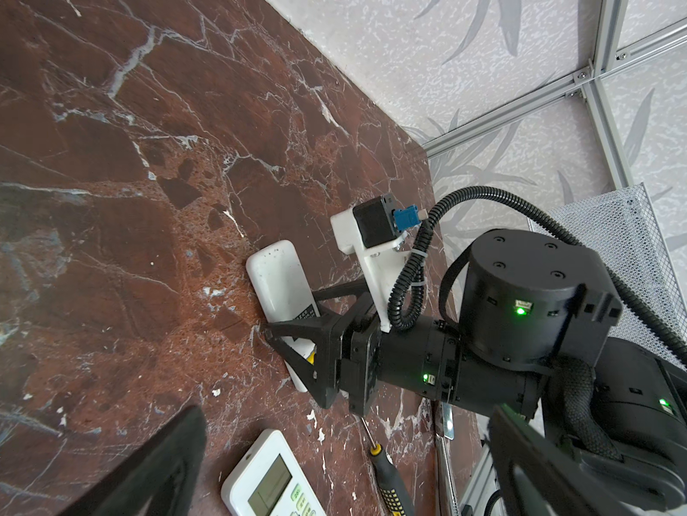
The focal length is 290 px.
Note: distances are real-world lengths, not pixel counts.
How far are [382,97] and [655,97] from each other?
0.53 metres

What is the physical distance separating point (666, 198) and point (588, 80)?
0.27 m

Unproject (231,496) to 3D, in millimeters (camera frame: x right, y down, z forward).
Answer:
(-77, 152, 199)

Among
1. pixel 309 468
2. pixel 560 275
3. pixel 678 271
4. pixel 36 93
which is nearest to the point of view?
pixel 560 275

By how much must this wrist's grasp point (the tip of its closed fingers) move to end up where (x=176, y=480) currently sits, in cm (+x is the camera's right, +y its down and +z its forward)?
(-4.8, 0.9, -1.1)

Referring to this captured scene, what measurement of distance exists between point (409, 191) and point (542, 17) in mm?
349

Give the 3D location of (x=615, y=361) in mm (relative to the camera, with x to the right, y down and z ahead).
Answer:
(172, 61, 180)

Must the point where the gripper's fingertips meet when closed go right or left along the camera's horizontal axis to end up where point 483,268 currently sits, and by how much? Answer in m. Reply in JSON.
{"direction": "right", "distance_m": 0.075}

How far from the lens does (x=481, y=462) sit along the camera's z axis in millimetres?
641

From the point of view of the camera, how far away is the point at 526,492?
78 mm

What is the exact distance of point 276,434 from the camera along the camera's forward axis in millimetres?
236

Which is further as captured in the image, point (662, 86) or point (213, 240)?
point (662, 86)

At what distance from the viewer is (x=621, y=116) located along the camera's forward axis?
588 millimetres

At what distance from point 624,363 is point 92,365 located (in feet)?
1.06

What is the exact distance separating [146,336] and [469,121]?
81.7 centimetres

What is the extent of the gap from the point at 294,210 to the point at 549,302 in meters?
0.26

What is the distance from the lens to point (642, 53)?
0.56 m

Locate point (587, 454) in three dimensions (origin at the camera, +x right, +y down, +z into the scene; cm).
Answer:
(12.9, 9.7, 15.1)

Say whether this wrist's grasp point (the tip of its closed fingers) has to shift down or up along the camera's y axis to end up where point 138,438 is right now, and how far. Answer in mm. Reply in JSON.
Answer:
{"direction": "down", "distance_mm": 53}

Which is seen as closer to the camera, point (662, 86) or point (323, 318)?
point (323, 318)

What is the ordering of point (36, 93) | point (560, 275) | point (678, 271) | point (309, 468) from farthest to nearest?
point (678, 271) → point (309, 468) → point (36, 93) → point (560, 275)

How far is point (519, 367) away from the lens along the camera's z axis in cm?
16.7

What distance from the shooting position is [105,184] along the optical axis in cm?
19.3

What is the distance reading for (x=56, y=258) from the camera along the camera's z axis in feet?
0.55

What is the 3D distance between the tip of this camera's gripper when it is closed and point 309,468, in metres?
0.23

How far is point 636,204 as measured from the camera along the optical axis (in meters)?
0.48
